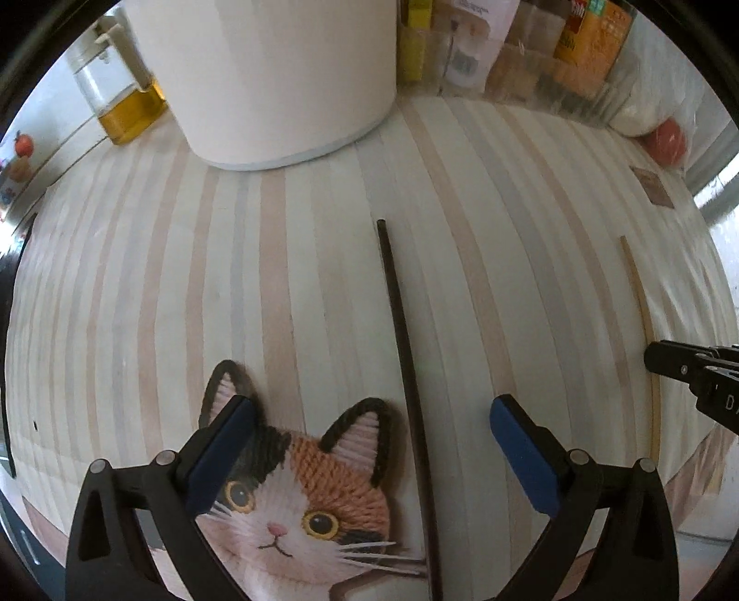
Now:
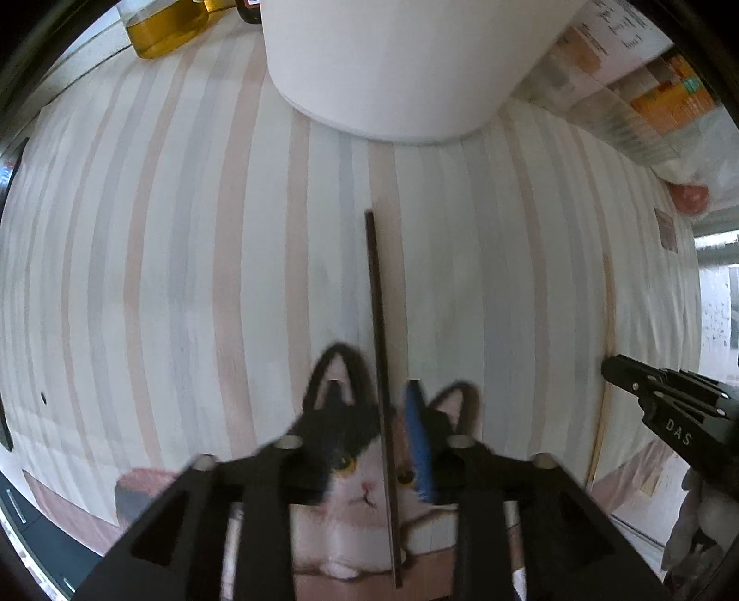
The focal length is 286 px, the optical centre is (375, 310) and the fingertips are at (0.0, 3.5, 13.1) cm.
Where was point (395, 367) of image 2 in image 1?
[287, 385]
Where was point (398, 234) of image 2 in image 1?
[284, 246]
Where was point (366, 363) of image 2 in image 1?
[255, 381]
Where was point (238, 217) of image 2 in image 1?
[161, 257]
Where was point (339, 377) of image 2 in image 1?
[228, 394]
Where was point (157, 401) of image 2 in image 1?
[101, 418]
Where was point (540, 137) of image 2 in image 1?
[457, 126]
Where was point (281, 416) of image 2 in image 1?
[183, 431]
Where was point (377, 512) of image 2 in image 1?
[295, 564]
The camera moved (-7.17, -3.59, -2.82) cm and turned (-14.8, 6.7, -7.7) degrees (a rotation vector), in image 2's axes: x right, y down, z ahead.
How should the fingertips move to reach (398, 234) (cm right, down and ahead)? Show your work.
Same point in image 1: (284, 246)
Lens distortion: small
Without the rotation = (284, 246) rotated by (14.8, -6.7, 7.7) degrees = (250, 140)
Parallax in x = 250 - 398 = -148 px
Pixels from centre = 250 - 375 = -125 px
Depth = (focal length × move right - pixels from centre × move ahead) / parallax = (286 × (-7.17) - (-125) × (-2.82)) / (-148) = (-2050.62 - 352.5) / (-148) = -2403.12 / (-148) = 16.2 cm
Right of the camera = (x - centre x) × depth / focal length = (398 - 375) × 16.2 / 286 = 1.3 cm
Down from the camera = (y - centre y) × depth / focal length = (234 - 310) × 16.2 / 286 = -4.3 cm
Offset = (right, down, depth) - fingertips = (1.3, -4.3, 16.2) - (0.0, 3.5, 13.1) = (1.3, -7.8, 3.1) cm
Would the fingertips close on that exact spot? no
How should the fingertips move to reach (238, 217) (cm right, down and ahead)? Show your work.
Same point in image 1: (161, 257)
Lens distortion: too large to triangulate
Depth by eye ≈ 14.2 cm
Right of the camera ≈ -7.8 cm
Down from the camera ≈ -5.2 cm
Offset = (right, down, depth) - fingertips = (-7.8, -5.2, 14.2) - (0.0, 3.5, 13.1) = (-7.8, -8.7, 1.1) cm
Would the fingertips close on that exact spot? no
